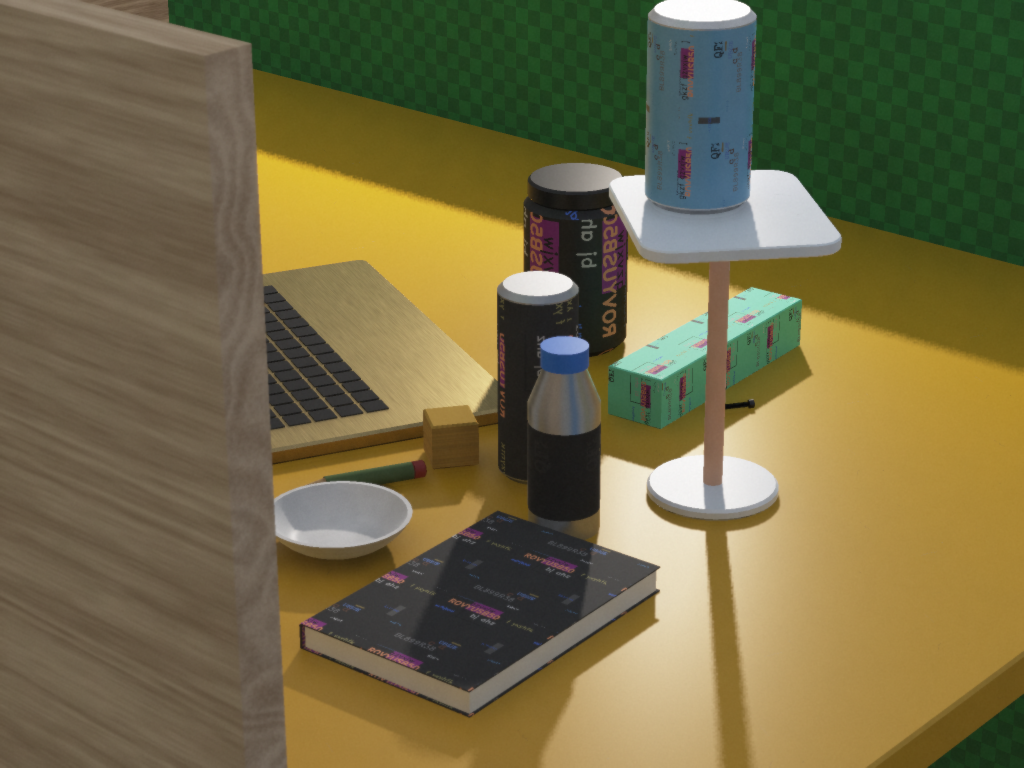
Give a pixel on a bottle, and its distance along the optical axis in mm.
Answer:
[564, 441], 1440 mm

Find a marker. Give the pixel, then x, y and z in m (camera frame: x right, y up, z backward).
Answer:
(381, 474), at (-0.086, -0.060, -1.539)

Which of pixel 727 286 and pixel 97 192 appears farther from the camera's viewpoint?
pixel 727 286

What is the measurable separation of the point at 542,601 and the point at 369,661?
0.368 feet

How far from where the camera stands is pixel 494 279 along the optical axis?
74.69 inches

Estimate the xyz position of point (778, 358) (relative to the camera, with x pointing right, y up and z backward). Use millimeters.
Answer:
(198, 19, -1742)

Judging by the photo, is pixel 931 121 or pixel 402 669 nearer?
pixel 402 669

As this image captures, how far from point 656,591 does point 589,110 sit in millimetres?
865

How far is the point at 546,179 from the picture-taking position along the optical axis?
1.72m

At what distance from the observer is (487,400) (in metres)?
1.64

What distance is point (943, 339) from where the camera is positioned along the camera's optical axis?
5.822ft

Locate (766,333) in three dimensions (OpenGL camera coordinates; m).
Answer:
(0.187, 0.037, -1.716)

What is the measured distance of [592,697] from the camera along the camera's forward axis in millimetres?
1295

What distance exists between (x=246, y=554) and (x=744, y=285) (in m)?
1.12

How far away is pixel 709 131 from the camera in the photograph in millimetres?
1420

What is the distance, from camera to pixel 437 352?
1.72 m

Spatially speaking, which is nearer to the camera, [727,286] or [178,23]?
[727,286]

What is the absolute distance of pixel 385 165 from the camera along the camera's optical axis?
2.17 meters

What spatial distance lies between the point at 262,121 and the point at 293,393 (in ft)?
2.33
